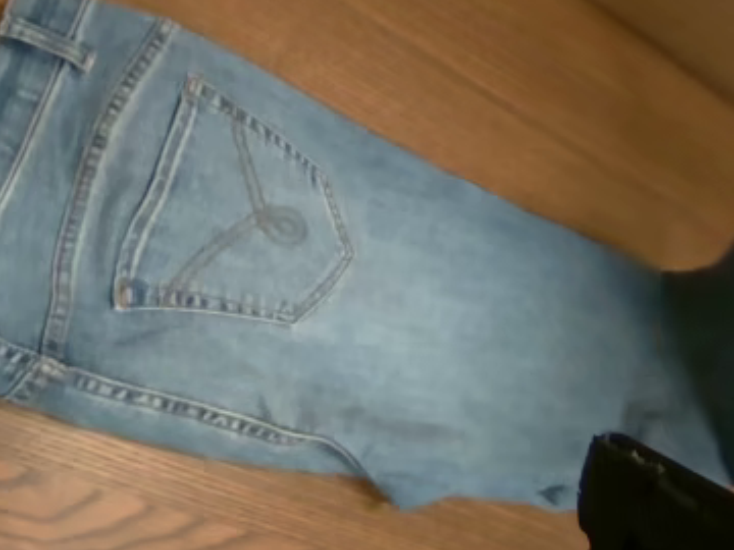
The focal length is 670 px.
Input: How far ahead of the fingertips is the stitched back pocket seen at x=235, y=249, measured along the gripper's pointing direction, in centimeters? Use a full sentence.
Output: In the gripper's forward direction, the gap from the tips to the stitched back pocket seen at x=235, y=249 measures 29.8 centimeters.
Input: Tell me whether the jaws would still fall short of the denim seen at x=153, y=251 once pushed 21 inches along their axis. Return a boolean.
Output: false
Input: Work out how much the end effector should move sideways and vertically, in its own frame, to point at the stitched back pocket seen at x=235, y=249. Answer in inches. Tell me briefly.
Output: Go 0.9 inches to the left and 5.1 inches down.
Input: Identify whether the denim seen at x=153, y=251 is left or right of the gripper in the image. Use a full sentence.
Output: In the photo, the denim seen at x=153, y=251 is found to the left of the gripper.
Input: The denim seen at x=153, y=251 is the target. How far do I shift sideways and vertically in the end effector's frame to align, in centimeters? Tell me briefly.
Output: Shift 7.0 centimeters to the left and 11.7 centimeters down.
